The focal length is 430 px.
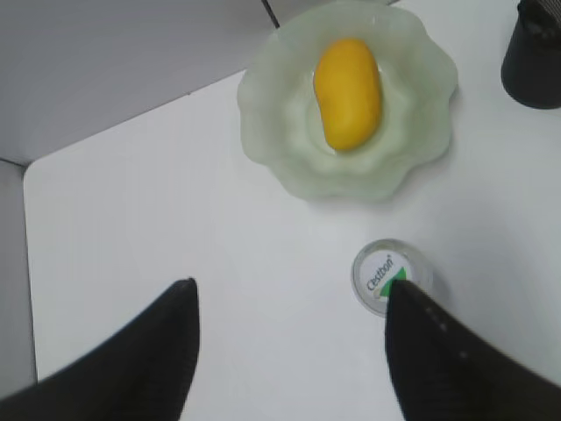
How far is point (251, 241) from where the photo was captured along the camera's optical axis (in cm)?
46.5

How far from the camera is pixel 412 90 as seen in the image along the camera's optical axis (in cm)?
43.6

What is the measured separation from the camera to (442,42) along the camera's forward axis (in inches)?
17.74

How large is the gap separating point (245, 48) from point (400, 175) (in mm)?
227

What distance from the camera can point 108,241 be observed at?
518 millimetres

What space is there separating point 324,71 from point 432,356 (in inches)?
14.85

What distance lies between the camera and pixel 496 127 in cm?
41.6

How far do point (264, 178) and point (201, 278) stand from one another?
13.0 cm

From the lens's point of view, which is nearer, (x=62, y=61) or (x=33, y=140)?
(x=62, y=61)

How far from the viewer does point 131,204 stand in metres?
0.520

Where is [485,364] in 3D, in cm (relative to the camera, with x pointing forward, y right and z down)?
(7.7, 3.6, 3.0)

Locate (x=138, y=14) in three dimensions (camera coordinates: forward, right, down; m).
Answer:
(0.401, -0.131, -0.167)

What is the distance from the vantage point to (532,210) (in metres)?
0.393

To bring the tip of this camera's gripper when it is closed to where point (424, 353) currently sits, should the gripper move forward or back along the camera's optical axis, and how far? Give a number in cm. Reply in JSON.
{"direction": "back", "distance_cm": 2.9}

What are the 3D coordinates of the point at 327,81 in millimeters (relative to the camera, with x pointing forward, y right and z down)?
(425, 46, -112)

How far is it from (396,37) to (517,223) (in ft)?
0.689

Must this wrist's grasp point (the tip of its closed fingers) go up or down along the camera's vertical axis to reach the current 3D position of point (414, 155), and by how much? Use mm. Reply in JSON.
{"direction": "up", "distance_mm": 72}

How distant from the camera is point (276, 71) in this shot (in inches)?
18.18

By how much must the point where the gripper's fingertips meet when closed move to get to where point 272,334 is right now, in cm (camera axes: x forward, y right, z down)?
(31.8, -1.1, 10.6)

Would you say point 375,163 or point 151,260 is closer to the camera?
point 375,163

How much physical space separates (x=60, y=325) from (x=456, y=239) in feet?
1.480

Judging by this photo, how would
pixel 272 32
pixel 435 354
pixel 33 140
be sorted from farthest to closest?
pixel 33 140, pixel 272 32, pixel 435 354

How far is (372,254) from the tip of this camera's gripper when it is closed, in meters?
0.152

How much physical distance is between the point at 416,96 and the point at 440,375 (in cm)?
38.6

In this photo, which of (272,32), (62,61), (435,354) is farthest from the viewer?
(272,32)

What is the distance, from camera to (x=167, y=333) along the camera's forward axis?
0.094 meters

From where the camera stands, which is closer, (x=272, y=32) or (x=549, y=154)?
(x=549, y=154)
